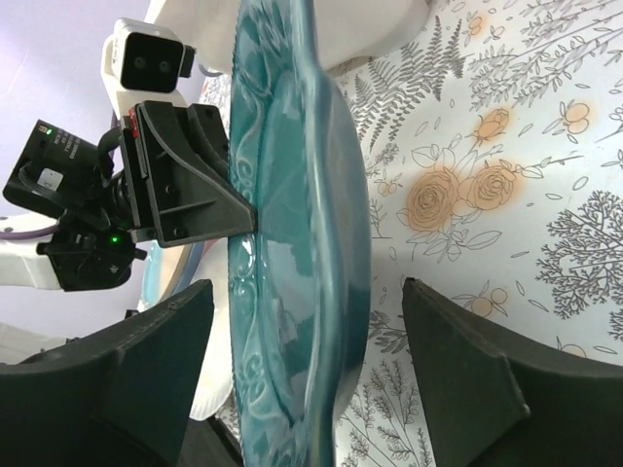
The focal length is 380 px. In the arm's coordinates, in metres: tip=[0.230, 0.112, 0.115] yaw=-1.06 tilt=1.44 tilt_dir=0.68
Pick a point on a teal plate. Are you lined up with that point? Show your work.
Teal plate: pixel (275, 88)
Where the gripper would land if it went straight down: (462, 327)
Offset right in the picture ≈ 0.008 m (as if seen from straight overhead; perspective puts the point's pixel left of the landing spot)
Offset up in the picture ≈ 0.085 m
Picture right, in the arm's axes = (cos(yaw), sin(yaw)) = (cos(-1.06), sin(-1.06)) = (0.489, -0.872)
Picture up, in the arm's axes = (-sin(yaw), cos(yaw)) = (0.872, 0.489)
Move = offset right × picture right + offset up × picture up = 0.008 × (0.489, -0.872) + 0.085 × (0.872, 0.489) = (0.078, 0.035) m
New position = tip + move = (0.230, 0.112) + (0.078, 0.035) = (0.308, 0.147) m
Length of the move = √(0.078² + 0.035²) = 0.085 m
Lined up (within 0.02 m)? 0.085 ≥ 0.02, so no
